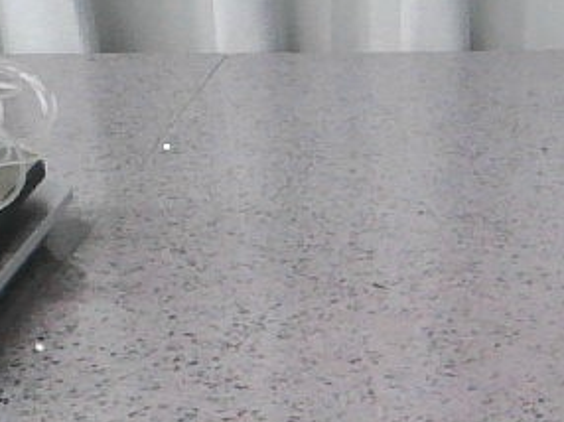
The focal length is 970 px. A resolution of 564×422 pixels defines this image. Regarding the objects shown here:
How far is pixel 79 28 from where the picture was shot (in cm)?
71.0

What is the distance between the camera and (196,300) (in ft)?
1.154

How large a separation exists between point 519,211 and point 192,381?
6.99 inches

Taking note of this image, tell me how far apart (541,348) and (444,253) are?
78 millimetres

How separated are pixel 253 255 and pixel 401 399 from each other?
0.117 metres

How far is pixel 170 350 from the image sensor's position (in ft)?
1.050

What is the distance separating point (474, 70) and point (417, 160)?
0.182 metres

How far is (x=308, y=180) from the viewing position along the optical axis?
0.460 meters

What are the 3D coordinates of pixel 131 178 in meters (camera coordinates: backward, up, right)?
(-0.473, 0.015, -0.071)

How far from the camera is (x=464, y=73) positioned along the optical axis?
0.624m

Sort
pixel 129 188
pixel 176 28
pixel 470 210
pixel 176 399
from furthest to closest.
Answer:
pixel 176 28
pixel 129 188
pixel 470 210
pixel 176 399

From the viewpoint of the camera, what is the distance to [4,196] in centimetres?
35.6

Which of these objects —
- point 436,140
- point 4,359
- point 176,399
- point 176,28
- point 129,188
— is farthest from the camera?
point 176,28

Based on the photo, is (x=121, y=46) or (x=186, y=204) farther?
(x=121, y=46)

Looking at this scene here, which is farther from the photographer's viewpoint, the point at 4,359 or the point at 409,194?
the point at 409,194

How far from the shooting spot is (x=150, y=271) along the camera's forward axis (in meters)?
0.377

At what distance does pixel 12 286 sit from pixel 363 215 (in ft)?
0.473

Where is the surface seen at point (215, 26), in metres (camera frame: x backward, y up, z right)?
(-0.708, 0.130, -0.046)

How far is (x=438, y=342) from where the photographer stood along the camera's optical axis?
0.314 meters

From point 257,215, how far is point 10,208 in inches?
4.25

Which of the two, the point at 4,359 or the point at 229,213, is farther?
the point at 229,213

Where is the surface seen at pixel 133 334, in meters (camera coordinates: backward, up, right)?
(-0.332, -0.042, -0.050)

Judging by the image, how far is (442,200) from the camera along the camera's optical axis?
42.7 cm
